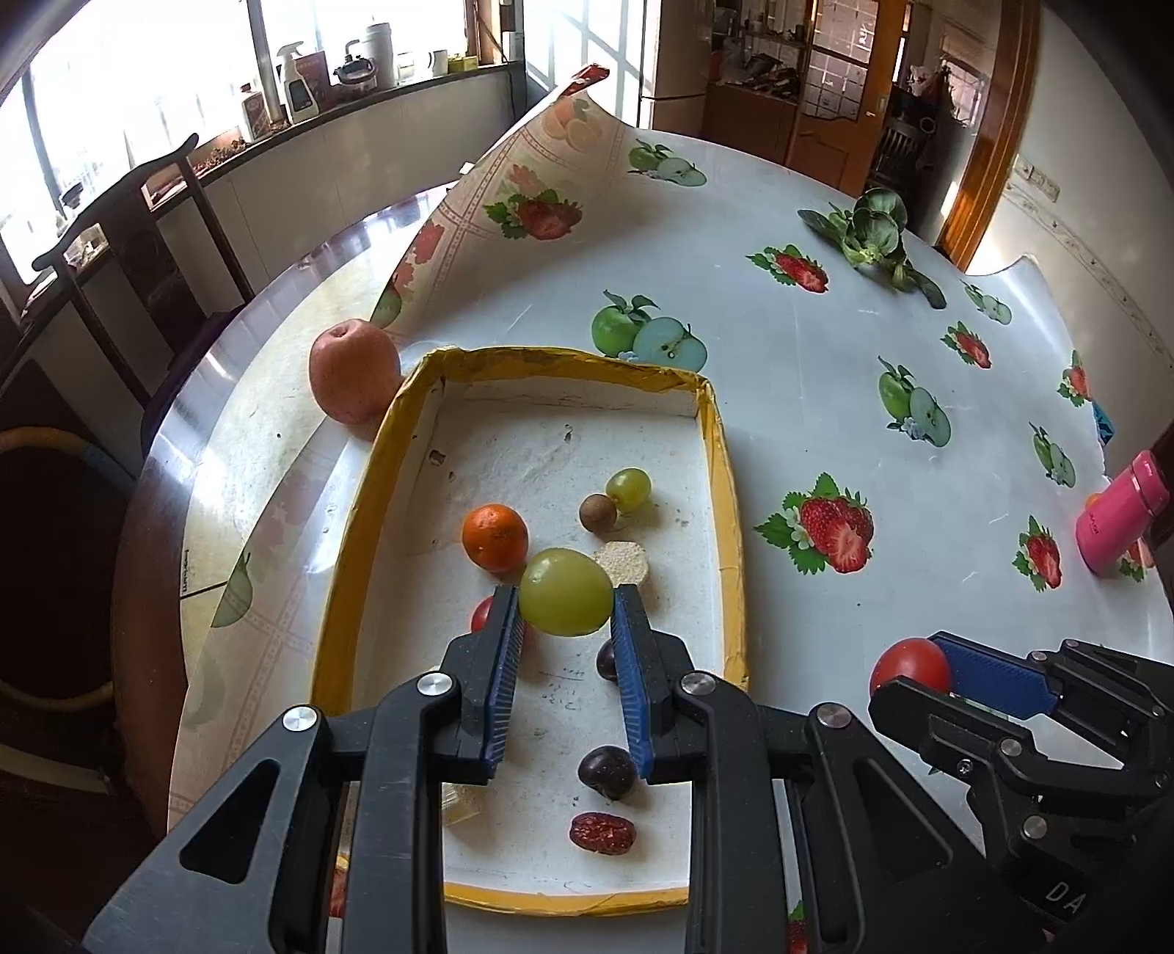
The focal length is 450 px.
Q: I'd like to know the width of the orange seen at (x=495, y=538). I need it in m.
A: approximately 0.034 meters
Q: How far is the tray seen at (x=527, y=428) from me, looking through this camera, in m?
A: approximately 0.295 meters
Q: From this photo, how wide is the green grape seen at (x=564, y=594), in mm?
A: approximately 24 millimeters
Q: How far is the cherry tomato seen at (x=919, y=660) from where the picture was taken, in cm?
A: approximately 9.7 centimeters
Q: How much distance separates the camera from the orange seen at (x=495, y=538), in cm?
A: approximately 22.2 centimeters
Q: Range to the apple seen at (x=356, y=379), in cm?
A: approximately 27.4 centimeters
